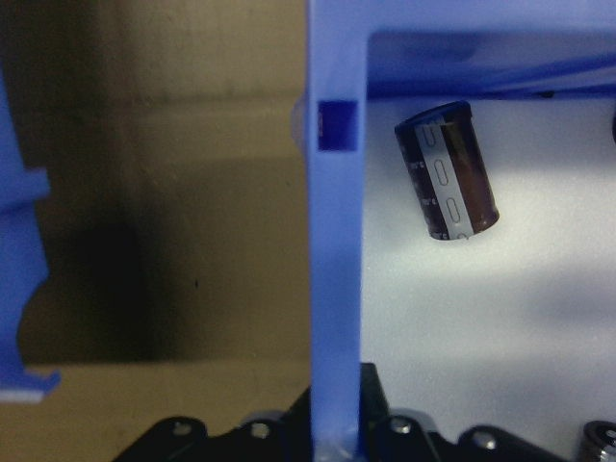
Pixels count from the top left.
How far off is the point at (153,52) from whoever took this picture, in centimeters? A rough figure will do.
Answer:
29 cm
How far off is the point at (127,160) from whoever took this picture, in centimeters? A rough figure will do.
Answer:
30 cm
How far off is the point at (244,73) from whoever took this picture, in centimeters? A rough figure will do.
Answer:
29 cm
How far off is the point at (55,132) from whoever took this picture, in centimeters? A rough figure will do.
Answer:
30 cm
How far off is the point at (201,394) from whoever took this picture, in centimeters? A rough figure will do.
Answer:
36 cm
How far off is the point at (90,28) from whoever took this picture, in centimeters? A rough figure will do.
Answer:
28 cm
